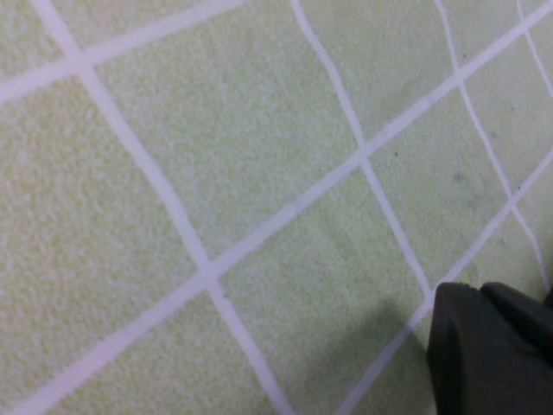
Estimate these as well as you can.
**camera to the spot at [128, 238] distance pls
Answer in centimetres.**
8.6 centimetres.

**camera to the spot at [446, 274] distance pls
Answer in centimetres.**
13.3 centimetres.

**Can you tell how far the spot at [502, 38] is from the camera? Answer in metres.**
0.163 metres.

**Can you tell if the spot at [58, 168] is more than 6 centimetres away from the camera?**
Yes.

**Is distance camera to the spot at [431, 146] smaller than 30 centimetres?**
Yes.

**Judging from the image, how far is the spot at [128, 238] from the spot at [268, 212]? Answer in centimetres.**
2.8 centimetres.

